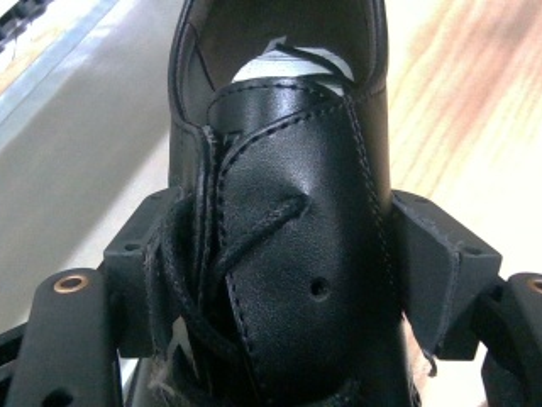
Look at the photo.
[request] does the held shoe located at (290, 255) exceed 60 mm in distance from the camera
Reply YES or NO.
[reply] YES
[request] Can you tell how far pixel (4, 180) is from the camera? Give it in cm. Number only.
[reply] 25.4
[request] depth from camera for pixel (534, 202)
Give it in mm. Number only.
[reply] 161
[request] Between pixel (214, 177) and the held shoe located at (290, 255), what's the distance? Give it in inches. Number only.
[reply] 0.9
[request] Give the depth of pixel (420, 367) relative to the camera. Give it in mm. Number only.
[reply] 141
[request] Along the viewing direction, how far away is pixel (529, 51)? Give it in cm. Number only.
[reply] 19.8
